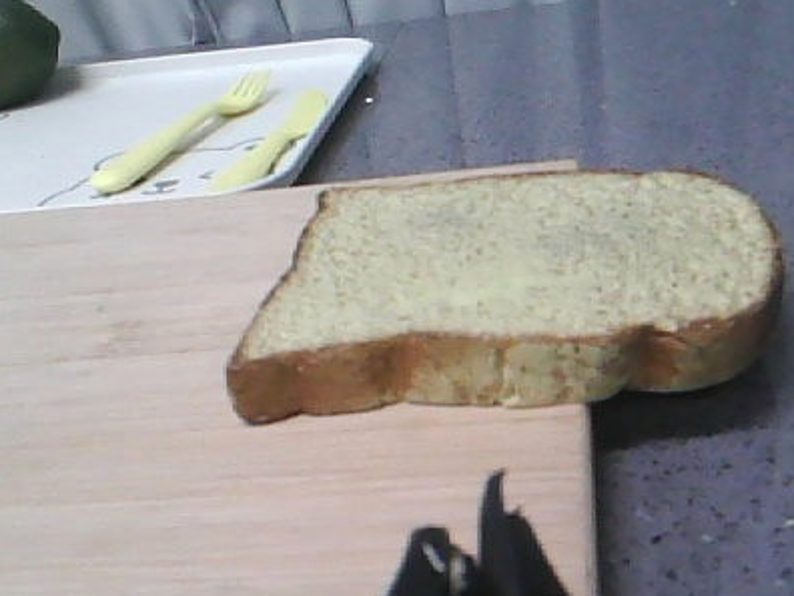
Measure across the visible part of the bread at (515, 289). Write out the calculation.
Real span ≈ 14.2 cm
Endpoints: (261, 306), (783, 273)
Span in pixels = √((783 − 261)² + (306 − 273)²) = 523 px
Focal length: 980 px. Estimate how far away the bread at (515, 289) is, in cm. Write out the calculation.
Distance from the camera = focal length × real span ÷ span in pixels = 980 × 14.2 ÷ 523 = 26.6 cm
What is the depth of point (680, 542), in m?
0.22
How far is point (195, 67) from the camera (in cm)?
65.5
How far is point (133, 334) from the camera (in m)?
0.31
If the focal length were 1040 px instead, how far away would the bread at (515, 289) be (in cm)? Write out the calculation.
Distance from the camera = focal length × real span ÷ span in pixels = 1040 × 14.2 ÷ 523 = 28.2 cm
